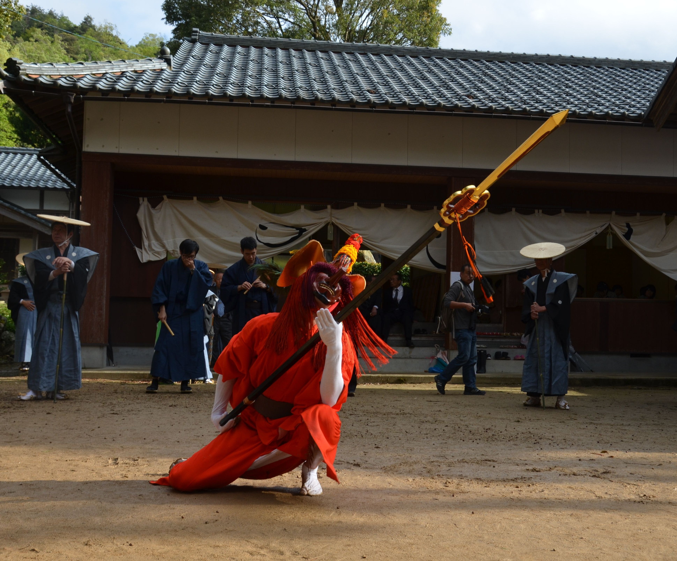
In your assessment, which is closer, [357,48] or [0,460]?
[0,460]

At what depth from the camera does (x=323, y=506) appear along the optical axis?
11.4 feet

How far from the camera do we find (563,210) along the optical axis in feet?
38.4

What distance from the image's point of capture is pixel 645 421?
6.92 metres

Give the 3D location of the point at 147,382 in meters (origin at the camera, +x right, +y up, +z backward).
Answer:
(-2.77, -1.47, -9.63)

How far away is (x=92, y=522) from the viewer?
306 cm

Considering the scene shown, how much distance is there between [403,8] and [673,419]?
20.6 meters

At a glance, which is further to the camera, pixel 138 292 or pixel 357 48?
pixel 357 48

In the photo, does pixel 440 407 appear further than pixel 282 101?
No

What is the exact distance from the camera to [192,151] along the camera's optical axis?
1051 centimetres

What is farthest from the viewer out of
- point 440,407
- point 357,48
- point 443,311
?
point 357,48

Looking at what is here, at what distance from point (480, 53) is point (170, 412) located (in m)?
11.8

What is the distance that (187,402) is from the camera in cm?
744

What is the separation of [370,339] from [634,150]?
369 inches

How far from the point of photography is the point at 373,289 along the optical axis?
3.10 metres

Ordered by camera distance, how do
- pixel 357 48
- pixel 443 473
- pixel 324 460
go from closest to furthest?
pixel 324 460
pixel 443 473
pixel 357 48

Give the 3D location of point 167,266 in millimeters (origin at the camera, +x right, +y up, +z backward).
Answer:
(-2114, 173, -8211)

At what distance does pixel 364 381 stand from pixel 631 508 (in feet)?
22.4

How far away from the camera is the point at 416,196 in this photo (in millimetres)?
11781

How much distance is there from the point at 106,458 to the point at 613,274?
44.8 ft

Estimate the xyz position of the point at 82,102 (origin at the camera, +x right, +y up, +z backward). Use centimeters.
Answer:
(-399, 277, -1036)

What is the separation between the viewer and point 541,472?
14.5ft

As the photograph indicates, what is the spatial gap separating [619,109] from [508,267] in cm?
310
